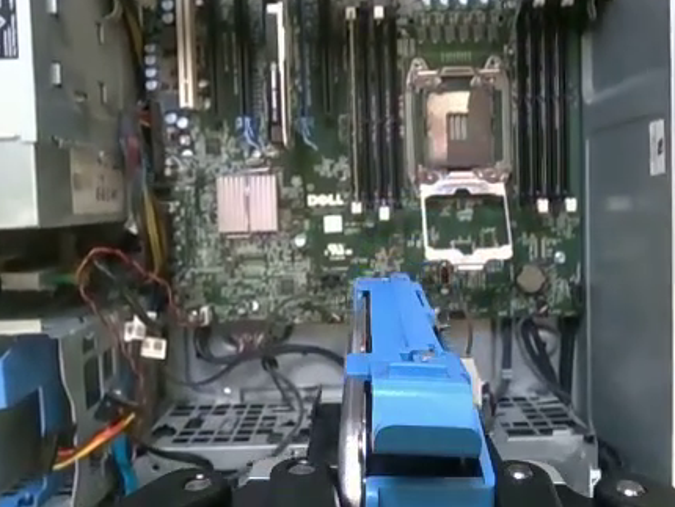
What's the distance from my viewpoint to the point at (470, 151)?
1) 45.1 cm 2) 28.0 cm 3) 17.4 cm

1

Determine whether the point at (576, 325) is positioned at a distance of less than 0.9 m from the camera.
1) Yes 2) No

1

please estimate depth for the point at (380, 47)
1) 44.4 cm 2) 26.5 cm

1

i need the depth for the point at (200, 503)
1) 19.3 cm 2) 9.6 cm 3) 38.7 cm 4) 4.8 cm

2

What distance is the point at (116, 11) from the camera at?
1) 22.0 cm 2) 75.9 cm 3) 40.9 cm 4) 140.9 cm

3

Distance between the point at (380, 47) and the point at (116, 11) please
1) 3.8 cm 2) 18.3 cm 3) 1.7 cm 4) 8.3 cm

2

